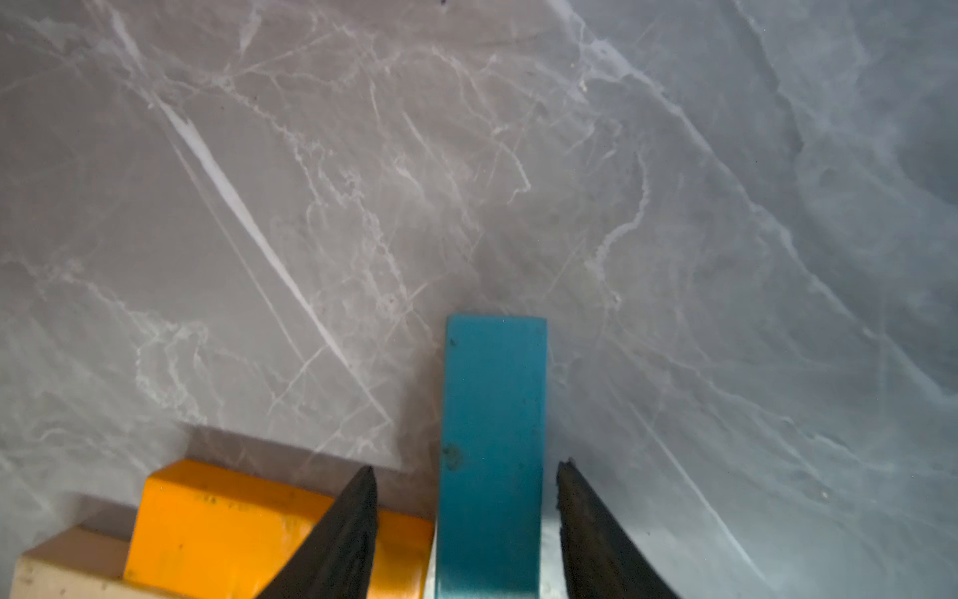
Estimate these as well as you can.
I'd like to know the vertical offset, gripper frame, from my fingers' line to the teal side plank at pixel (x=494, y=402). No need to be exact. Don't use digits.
Up by two centimetres
